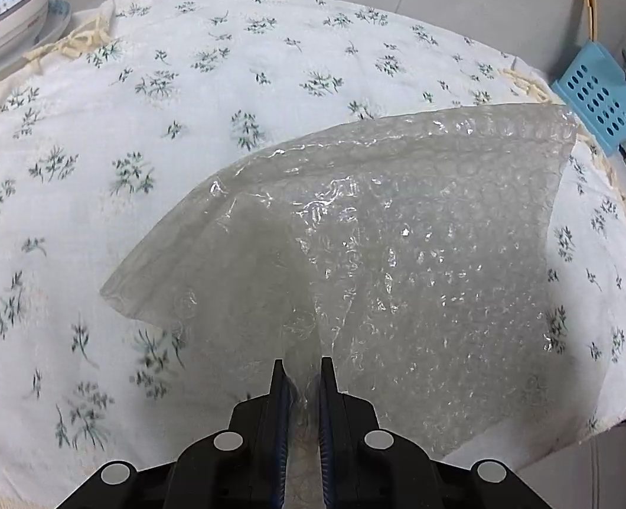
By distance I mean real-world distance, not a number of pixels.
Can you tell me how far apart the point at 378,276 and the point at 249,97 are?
0.752 ft

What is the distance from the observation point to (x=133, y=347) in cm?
19.3

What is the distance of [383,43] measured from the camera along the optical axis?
39.5 centimetres

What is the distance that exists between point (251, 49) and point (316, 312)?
31.5 cm

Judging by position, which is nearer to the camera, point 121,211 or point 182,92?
point 121,211

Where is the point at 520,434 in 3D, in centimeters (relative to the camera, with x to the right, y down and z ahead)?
(15.6, 12.9, 21.3)

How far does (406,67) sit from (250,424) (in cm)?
41.8

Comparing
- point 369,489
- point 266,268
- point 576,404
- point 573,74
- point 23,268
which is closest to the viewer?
point 369,489

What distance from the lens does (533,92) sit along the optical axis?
44.2 centimetres

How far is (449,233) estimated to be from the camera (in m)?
0.156

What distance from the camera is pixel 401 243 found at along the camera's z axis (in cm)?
15.1

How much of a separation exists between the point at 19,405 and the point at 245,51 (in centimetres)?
36.9

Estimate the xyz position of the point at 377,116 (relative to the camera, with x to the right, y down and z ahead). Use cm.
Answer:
(6.0, -13.0, 32.1)

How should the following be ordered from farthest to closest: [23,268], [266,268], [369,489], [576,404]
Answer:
[576,404] → [23,268] → [266,268] → [369,489]

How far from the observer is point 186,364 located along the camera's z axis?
196 millimetres

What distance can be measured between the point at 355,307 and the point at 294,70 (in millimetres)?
280

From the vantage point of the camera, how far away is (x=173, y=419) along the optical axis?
0.180 m

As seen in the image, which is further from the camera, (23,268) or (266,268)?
(23,268)

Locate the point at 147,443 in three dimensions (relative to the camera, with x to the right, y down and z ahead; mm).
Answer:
(-93, 104, 169)

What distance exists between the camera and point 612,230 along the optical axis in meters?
0.354

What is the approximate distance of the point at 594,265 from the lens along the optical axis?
314mm

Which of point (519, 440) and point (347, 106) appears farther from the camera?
point (347, 106)

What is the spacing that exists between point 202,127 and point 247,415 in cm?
24.8
